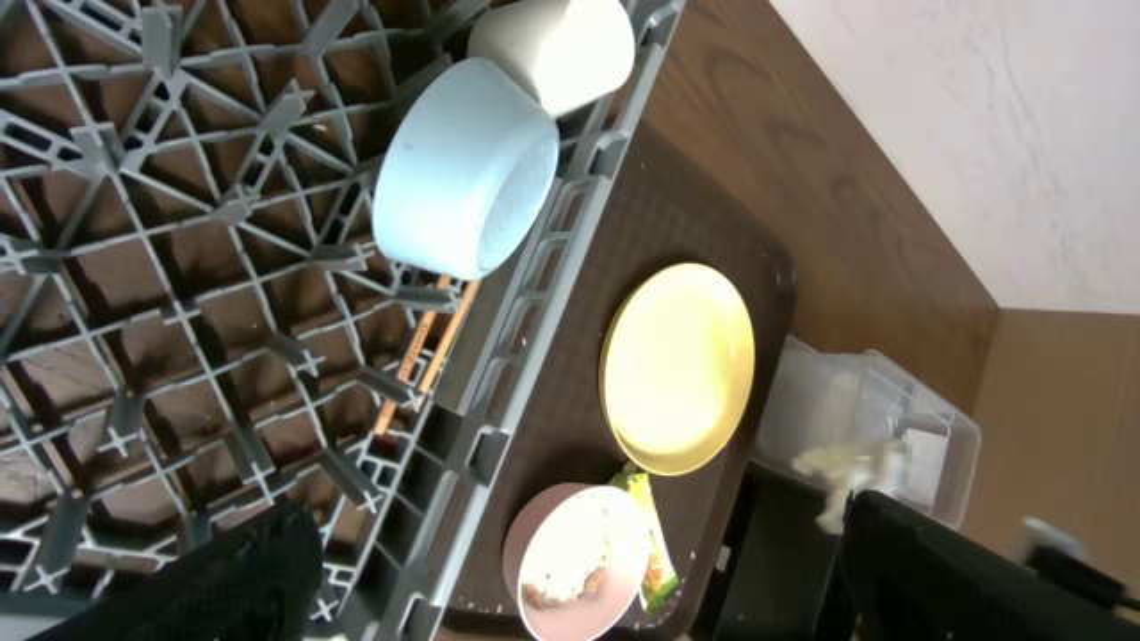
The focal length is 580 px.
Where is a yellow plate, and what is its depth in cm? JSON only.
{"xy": [679, 349], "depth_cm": 51.8}
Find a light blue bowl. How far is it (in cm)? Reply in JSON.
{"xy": [465, 178], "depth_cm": 26.3}
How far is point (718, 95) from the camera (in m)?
0.53
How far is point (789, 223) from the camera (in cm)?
61.2
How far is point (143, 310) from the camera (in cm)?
29.1
